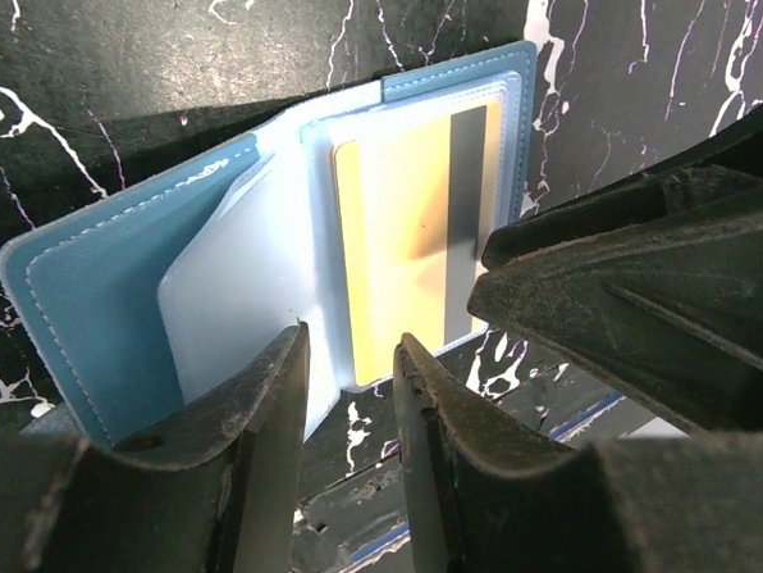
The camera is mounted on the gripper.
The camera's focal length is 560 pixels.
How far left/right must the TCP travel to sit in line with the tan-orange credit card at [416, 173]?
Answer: It comes to 19 mm to the right.
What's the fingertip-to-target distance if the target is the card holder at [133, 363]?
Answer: Around 54 mm, I'd say.
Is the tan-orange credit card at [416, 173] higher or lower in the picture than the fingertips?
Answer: The tan-orange credit card at [416, 173] is higher in the picture.
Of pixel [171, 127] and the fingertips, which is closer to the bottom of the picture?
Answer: The fingertips are closer to the bottom edge than pixel [171, 127].
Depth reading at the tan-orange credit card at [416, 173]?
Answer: Close to 153 mm.
